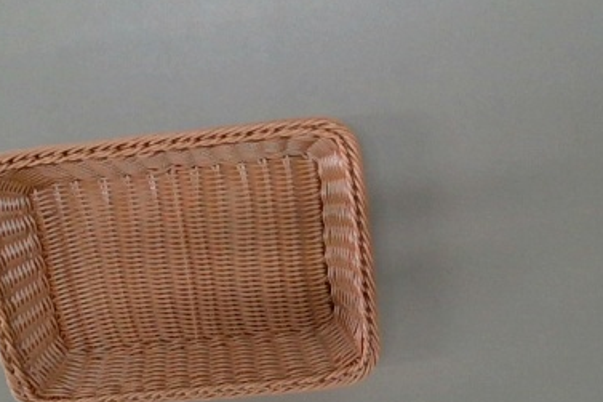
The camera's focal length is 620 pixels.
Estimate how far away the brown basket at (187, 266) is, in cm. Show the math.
True span: about 23.9 cm
Edges: (159, 135), (185, 399)
Apparent span = sqrt((185 - 159)^2 + (399 - 135)^2) = 265 px
Depth = focal length * true span / apparent span = 620 * 23.9 / 265 = 55.9 cm
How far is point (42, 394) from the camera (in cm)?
57.3
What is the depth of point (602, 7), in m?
0.54
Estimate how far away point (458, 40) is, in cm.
54.9
